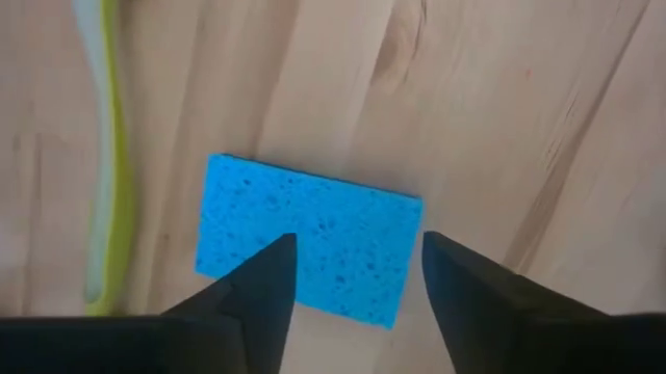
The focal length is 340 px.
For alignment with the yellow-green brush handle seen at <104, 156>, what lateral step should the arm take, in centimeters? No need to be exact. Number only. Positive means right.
-13
